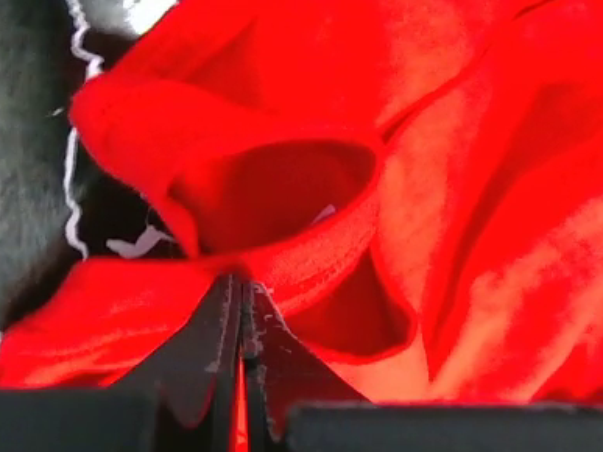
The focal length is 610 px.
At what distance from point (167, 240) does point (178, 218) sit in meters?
0.032

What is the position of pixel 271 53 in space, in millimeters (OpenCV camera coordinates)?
(-8, -46, 161)

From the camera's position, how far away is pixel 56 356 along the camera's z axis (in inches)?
6.21

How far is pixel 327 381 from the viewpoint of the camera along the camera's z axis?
0.283ft

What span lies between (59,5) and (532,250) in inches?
6.58

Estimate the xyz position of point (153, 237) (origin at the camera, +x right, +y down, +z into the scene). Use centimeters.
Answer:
(-4.4, 0.3, 17.7)

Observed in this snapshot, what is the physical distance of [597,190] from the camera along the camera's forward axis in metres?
0.214

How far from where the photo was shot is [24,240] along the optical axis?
0.162 m

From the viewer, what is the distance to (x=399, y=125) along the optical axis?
184 mm

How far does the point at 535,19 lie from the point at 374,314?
0.102 m

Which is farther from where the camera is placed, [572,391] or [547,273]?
[572,391]

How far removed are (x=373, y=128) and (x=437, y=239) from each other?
0.162 ft

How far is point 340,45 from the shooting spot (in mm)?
165

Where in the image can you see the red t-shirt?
(262, 256)

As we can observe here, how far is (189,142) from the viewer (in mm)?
140

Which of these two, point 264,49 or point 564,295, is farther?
point 564,295

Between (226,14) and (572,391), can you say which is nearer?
(226,14)

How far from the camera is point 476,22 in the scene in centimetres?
18.0
